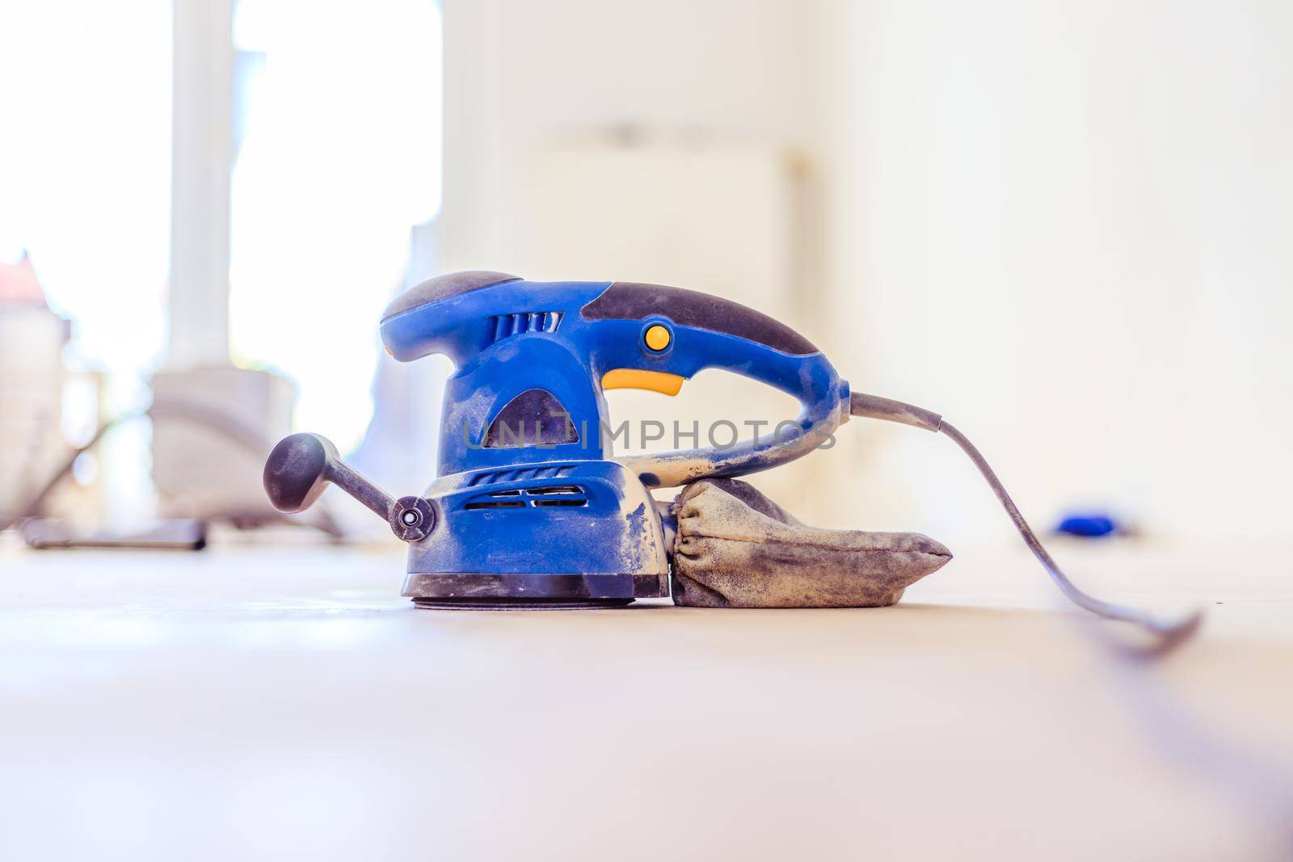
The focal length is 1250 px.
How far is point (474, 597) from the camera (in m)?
0.673
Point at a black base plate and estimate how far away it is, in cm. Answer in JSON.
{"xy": [519, 603], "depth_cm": 67.6}
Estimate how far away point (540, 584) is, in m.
0.664
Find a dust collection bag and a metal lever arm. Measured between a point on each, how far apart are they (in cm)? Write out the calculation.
Dust collection bag: pixel (785, 555), depth ≈ 68.3 cm
Metal lever arm: pixel (326, 468), depth ≈ 66.5 cm
Gap in the image plane ≈ 25.1 cm
Depth gap = 68.3 − 66.5 = 1.8 cm
Straight-line distance = √(gap in the image plane² + depth gap²) = √(25.1² + 1.8²) = 25.2 cm
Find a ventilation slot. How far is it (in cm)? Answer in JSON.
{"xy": [532, 498], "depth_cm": 66.7}
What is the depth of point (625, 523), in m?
0.666
